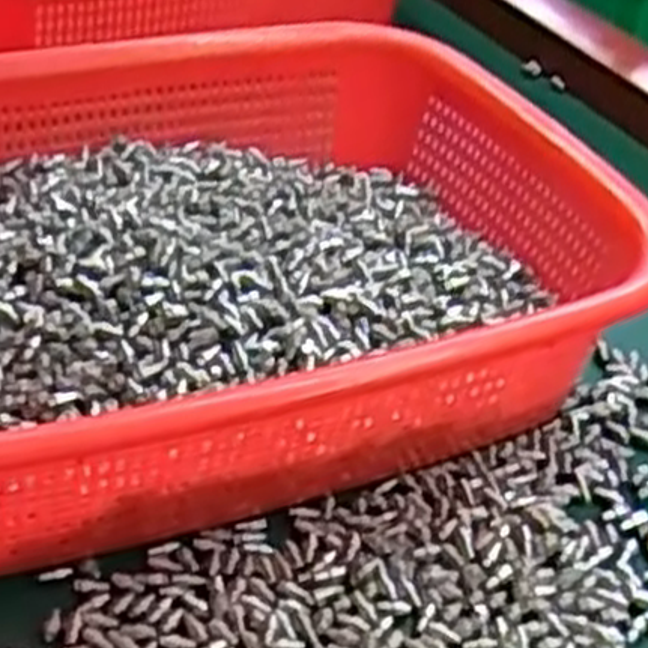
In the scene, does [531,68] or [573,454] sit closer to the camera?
[573,454]

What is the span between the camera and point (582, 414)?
1.352 feet

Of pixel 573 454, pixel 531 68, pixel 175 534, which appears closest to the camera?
pixel 175 534

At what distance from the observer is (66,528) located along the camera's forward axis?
0.315 meters

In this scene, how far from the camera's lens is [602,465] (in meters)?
0.395

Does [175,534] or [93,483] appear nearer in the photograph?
[93,483]

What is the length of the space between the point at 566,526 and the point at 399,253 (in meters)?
0.121

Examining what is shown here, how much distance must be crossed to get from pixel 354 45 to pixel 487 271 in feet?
0.380

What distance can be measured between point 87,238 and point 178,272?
0.035 metres

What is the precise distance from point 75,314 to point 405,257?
0.134 metres

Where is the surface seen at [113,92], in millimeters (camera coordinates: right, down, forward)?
(-83, -91, 448)

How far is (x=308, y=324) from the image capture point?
38.1cm

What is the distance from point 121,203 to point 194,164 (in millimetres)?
53

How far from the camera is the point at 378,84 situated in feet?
1.593

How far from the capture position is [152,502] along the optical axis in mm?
324

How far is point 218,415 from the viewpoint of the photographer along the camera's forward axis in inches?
11.31

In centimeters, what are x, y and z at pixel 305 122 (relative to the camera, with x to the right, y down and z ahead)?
(-0.8, -8.7, 49.4)

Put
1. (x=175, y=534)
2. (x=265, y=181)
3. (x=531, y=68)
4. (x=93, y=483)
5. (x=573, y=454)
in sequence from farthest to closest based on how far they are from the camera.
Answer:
(x=531, y=68), (x=265, y=181), (x=573, y=454), (x=175, y=534), (x=93, y=483)

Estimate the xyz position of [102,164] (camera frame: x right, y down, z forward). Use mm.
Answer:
(-85, -61, 434)

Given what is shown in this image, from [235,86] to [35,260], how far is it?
0.140 m

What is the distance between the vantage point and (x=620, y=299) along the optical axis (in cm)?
35.3

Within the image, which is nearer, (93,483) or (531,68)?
(93,483)

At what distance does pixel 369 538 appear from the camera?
35.0 cm
